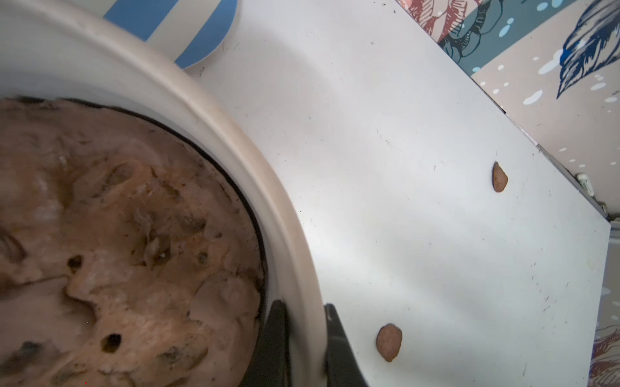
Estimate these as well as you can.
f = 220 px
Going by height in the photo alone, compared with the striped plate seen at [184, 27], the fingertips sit lower.
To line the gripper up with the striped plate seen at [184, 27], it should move 12.0 cm to the left and 12.5 cm up.
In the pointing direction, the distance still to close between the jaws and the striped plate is 19.7 cm.
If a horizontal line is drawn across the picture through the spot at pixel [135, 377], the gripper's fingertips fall above it.
